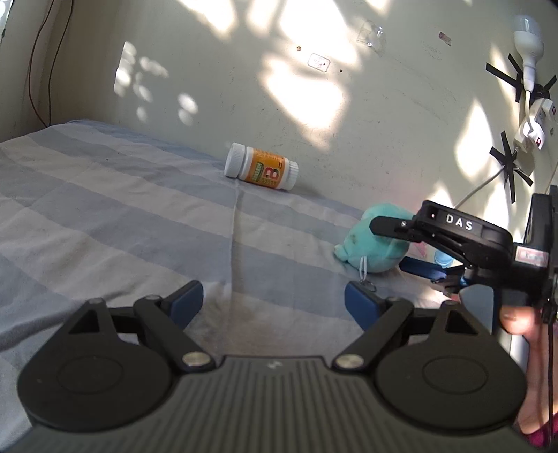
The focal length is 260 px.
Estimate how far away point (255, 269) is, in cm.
22.0
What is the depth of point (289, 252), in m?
0.261
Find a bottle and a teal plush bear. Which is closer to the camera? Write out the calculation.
Bottle: at (254, 166), depth ≈ 36.9 cm
Teal plush bear: at (382, 252), depth ≈ 24.1 cm
Comparison: 24.1 < 36.9
Answer: teal plush bear
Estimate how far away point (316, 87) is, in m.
0.391
